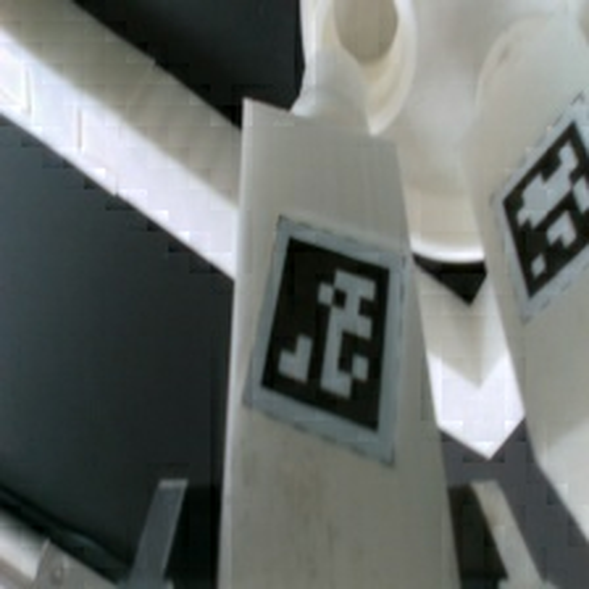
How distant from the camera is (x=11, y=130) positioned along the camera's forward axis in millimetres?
205

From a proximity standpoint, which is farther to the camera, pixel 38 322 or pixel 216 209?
pixel 38 322

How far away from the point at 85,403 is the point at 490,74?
10.31 inches

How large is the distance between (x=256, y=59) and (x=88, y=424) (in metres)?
0.202

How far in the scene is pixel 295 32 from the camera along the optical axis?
162mm

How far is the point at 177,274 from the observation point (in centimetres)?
22.1

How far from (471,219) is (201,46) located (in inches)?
4.46

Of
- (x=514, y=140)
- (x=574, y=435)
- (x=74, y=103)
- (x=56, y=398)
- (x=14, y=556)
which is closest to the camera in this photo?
(x=574, y=435)

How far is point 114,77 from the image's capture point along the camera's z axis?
0.163 metres

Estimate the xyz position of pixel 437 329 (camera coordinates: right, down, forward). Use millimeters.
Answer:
(59, 10, 178)

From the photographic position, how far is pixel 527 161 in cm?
11.2

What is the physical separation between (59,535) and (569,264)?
0.391m

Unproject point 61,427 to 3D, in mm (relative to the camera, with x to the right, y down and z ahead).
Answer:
(-166, 54, 293)

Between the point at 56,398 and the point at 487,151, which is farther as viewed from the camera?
the point at 56,398

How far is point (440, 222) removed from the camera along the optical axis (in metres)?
0.154

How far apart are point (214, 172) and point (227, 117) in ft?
0.077

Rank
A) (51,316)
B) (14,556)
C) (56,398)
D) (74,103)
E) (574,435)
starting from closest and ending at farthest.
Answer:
1. (574,435)
2. (74,103)
3. (51,316)
4. (56,398)
5. (14,556)

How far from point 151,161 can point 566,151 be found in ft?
0.441

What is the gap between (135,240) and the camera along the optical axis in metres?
0.217

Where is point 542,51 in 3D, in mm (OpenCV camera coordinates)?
(69, -38, 117)

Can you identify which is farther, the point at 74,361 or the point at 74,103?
the point at 74,361

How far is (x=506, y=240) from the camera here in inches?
4.39

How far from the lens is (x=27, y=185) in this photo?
0.708 feet
